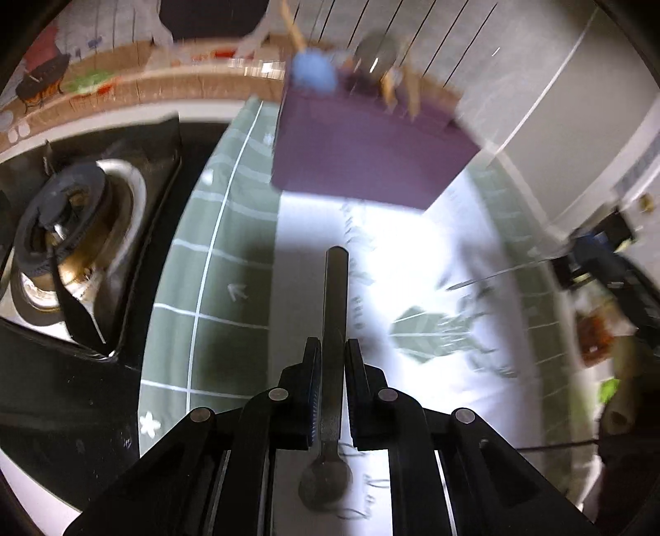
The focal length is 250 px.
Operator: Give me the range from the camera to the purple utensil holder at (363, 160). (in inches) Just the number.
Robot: 7.8
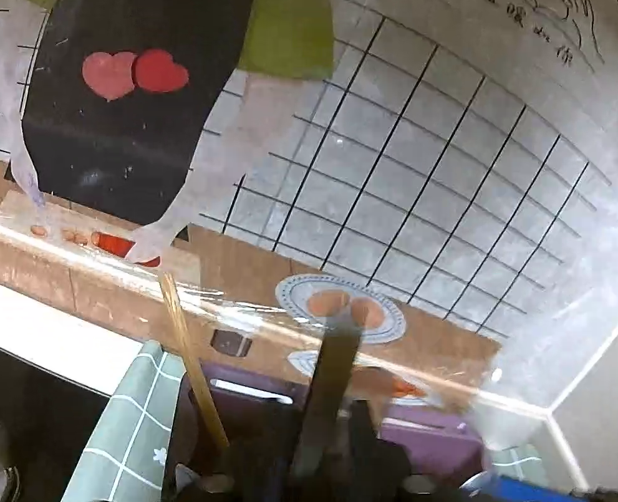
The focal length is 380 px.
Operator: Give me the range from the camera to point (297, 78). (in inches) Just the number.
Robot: 9.5
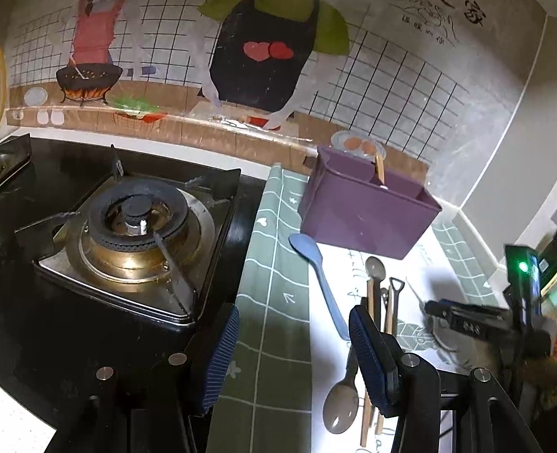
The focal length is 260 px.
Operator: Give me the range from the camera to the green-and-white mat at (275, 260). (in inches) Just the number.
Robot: 11.2
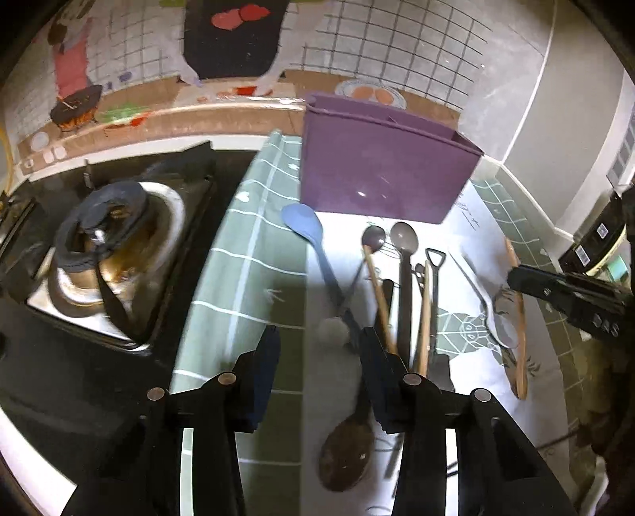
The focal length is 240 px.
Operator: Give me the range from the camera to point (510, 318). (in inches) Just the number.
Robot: 7.9
